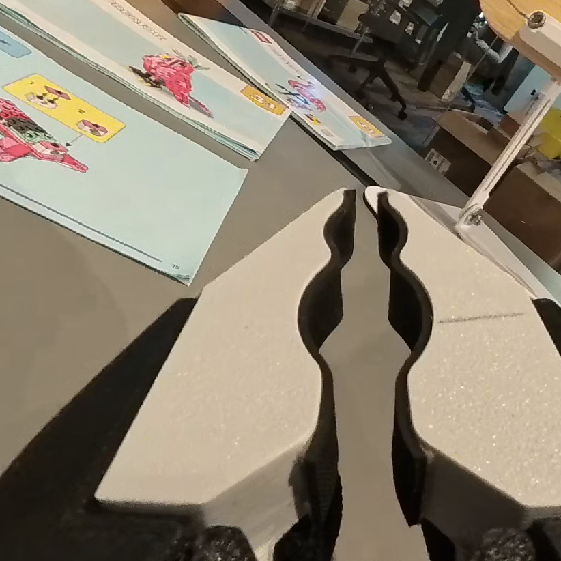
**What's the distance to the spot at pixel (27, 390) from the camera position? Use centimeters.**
around 17.7 centimetres

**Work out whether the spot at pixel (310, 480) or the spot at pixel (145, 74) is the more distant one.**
the spot at pixel (145, 74)

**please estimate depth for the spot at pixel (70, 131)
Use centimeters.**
around 28.6 centimetres

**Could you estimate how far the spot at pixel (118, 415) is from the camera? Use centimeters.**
around 8.1 centimetres

